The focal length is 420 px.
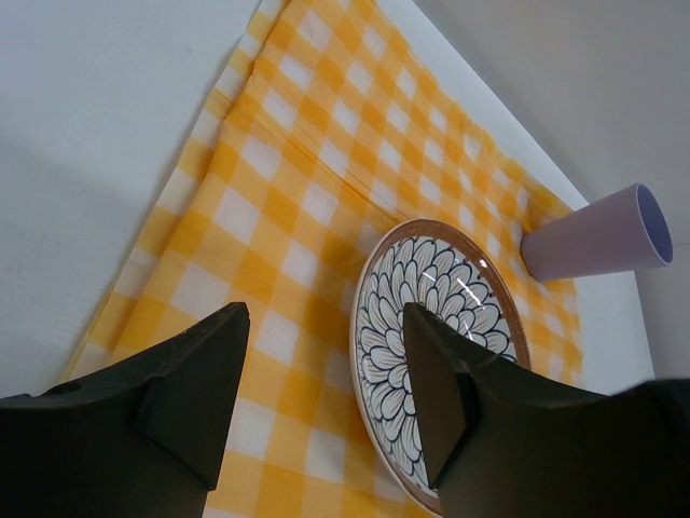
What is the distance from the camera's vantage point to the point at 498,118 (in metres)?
0.570

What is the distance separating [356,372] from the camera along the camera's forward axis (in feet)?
0.782

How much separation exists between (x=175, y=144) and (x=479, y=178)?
1.078 feet

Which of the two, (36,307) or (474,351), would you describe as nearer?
(474,351)

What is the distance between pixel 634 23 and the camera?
0.500 metres

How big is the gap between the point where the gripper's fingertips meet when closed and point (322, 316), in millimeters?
119

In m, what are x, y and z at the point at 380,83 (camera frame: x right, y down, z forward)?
(0.029, -0.163, 0.378)

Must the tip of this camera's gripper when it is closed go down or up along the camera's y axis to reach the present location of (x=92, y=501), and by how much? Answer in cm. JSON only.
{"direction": "down", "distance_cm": 1.8}

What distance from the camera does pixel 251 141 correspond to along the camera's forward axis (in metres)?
0.263

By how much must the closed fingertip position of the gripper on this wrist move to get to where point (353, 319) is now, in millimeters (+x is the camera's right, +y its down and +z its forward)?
(9, 16, 96)

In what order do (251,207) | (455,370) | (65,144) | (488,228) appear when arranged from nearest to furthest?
(455,370) < (65,144) < (251,207) < (488,228)

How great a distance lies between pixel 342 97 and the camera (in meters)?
0.340

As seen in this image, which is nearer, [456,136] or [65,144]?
[65,144]

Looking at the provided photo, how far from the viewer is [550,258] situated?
46.5cm

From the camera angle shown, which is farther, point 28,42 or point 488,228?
point 488,228

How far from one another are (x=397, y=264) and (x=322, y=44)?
0.188 meters

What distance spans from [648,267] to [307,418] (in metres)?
0.368

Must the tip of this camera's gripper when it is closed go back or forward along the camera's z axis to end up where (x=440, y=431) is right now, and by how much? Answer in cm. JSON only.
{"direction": "back", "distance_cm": 5.3}

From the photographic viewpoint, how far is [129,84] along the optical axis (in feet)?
0.758

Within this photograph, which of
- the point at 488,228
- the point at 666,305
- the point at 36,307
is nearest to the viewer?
the point at 36,307

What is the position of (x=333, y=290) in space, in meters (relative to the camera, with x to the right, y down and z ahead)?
(-0.009, 0.017, 0.279)

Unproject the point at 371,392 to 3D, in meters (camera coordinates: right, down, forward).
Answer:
(0.015, 0.081, 0.269)

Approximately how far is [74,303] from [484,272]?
0.977ft

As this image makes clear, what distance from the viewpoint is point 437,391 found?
0.100m

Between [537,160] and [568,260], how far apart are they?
0.236 m

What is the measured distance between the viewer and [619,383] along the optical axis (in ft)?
1.901

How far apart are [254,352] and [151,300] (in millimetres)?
61
